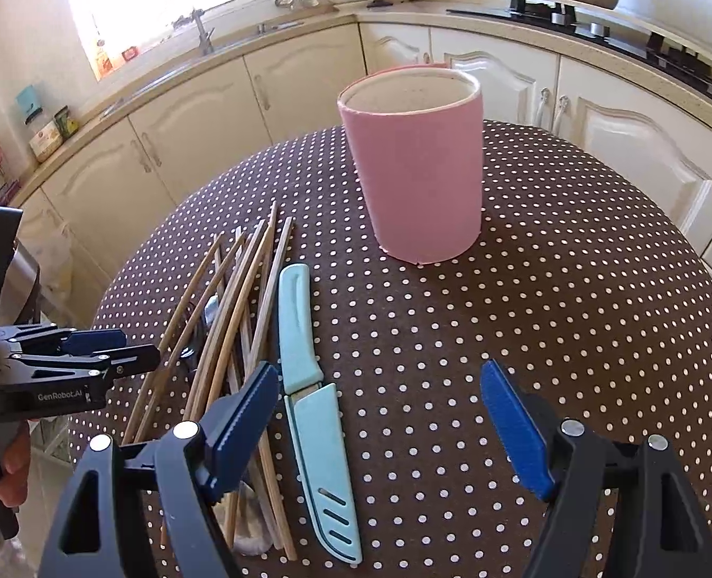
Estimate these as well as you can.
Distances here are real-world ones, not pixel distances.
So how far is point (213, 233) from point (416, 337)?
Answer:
~8.3 in
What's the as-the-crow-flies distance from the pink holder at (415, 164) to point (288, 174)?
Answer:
~7.7 in
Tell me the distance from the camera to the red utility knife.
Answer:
Not visible
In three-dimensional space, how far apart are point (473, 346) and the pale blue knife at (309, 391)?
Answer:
~3.7 in
